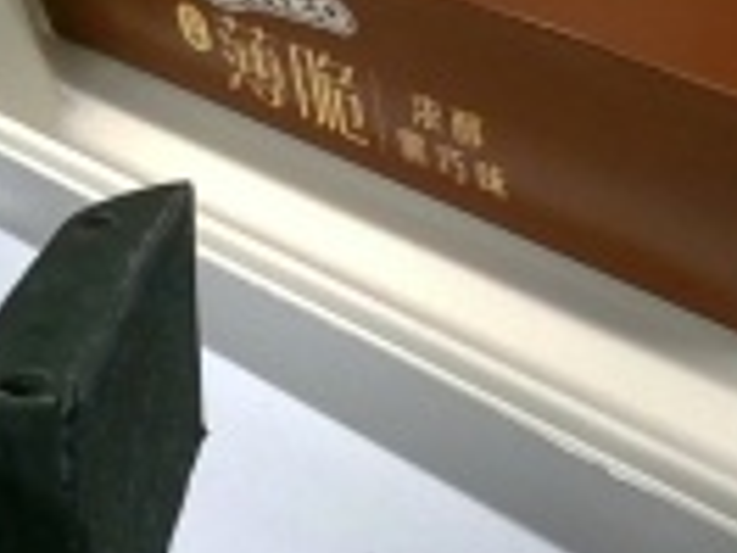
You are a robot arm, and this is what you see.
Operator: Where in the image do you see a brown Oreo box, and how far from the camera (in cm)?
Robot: (466, 30), 19.8 cm
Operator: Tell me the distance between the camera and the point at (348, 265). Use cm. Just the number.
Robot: 23.1
